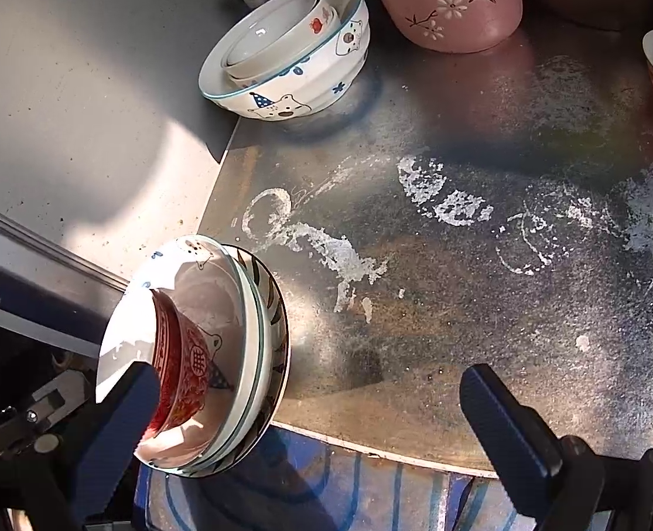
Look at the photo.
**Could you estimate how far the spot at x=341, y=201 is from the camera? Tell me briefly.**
Maybe 30.1 cm.

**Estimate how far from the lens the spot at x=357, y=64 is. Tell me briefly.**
Looks like 30.2 cm.

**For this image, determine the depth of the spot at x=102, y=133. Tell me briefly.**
I'd say 31.9 cm.

